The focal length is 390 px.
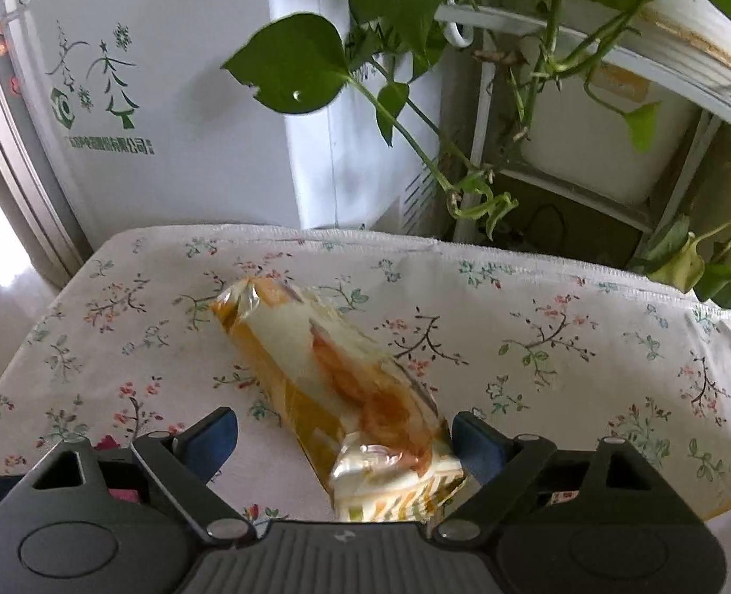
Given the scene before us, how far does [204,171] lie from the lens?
0.883 ft

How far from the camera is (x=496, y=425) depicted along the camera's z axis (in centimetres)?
16.9

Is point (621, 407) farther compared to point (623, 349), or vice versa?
point (623, 349)

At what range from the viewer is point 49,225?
1.674 ft

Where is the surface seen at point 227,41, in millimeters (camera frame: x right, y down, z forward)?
(-76, -149, 179)

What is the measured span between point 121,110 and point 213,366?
249 mm

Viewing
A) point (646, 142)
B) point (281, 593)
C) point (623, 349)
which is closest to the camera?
point (281, 593)

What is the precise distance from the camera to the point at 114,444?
155 millimetres

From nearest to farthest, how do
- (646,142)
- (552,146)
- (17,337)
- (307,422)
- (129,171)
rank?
(307,422)
(646,142)
(129,171)
(552,146)
(17,337)

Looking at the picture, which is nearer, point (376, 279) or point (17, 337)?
point (376, 279)

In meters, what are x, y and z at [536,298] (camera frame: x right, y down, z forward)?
(0.108, 0.000, 0.230)

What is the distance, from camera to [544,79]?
0.144 m

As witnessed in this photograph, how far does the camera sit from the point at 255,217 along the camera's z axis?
28.0 centimetres

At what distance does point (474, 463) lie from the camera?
0.324 ft

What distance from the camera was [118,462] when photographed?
0.069 meters

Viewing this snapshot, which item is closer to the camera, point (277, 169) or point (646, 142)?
point (646, 142)

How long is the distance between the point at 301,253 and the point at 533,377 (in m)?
0.163

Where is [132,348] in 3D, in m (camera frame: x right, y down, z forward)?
(-0.137, 0.028, 0.200)

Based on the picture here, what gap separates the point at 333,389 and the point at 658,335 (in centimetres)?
22.7

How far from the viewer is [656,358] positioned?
19.4 cm

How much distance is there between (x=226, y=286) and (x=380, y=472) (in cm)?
17.6

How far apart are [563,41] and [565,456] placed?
16.8cm
